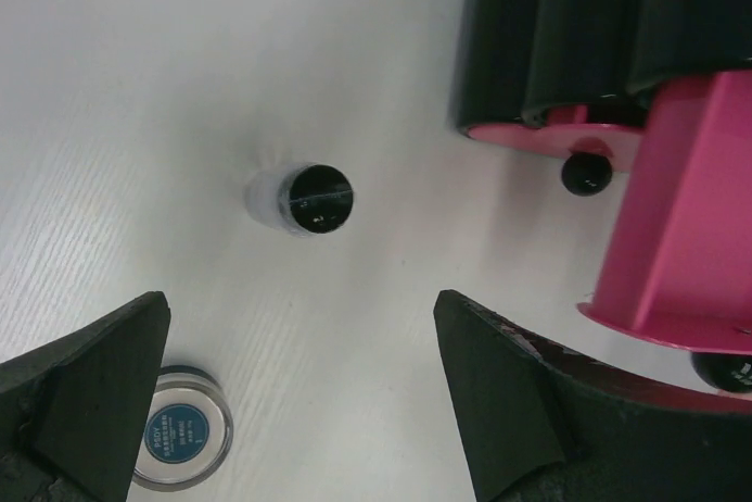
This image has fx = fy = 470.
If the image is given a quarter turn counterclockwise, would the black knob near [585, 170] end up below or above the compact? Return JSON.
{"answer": "above"}
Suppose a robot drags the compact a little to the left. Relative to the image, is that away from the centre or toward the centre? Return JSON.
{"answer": "away from the centre"}
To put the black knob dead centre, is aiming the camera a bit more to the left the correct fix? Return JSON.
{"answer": "no"}
